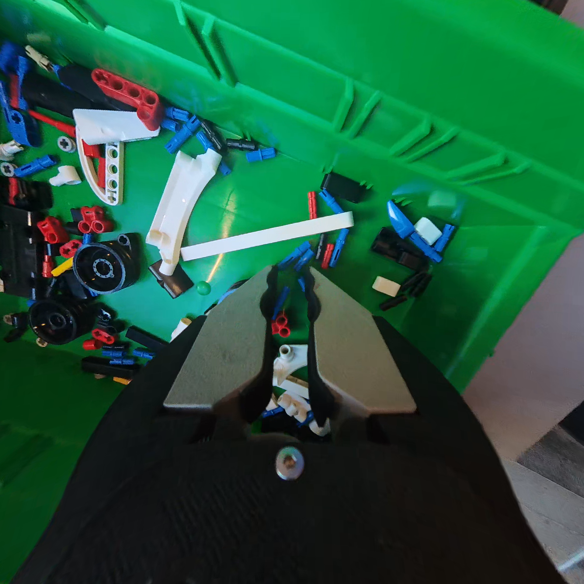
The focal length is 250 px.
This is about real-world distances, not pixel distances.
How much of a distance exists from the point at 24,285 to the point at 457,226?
0.881 feet

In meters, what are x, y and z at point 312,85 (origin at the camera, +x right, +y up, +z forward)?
(0.006, 0.061, 0.072)

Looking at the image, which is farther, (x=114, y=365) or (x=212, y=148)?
(x=114, y=365)

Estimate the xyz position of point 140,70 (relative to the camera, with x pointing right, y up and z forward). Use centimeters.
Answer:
(-6.4, 9.3, 10.3)

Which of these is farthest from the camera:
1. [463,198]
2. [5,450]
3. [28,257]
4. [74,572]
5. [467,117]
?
[28,257]

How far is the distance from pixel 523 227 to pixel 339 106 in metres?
0.094

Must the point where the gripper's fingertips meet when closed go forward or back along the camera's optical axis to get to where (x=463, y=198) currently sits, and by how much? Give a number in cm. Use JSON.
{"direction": "back", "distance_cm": 4.9}

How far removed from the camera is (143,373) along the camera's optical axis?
72mm

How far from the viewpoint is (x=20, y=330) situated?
169 mm

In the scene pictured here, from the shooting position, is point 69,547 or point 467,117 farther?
point 467,117

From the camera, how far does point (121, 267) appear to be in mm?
152

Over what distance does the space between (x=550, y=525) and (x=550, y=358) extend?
1.804m

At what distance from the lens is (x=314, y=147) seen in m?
0.112

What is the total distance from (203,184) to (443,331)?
15.2cm

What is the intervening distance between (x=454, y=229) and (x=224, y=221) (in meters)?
0.136

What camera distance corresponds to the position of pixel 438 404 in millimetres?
64

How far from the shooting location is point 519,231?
0.348ft

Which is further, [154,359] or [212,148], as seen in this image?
[212,148]

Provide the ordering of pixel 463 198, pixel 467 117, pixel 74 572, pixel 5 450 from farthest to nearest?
pixel 5 450 → pixel 463 198 → pixel 467 117 → pixel 74 572

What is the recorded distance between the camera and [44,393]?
154mm

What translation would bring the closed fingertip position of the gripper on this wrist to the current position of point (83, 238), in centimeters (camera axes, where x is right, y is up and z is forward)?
(-13.1, 1.9, 0.2)

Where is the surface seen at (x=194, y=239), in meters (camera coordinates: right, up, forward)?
(-0.060, 0.033, 0.152)

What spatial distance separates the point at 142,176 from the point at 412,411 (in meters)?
0.173

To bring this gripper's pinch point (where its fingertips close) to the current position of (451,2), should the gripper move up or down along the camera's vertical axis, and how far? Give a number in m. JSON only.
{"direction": "up", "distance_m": 0.034}

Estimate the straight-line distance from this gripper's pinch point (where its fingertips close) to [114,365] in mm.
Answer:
143

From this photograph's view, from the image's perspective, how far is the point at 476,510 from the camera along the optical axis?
0.145 feet

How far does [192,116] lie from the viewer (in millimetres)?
131
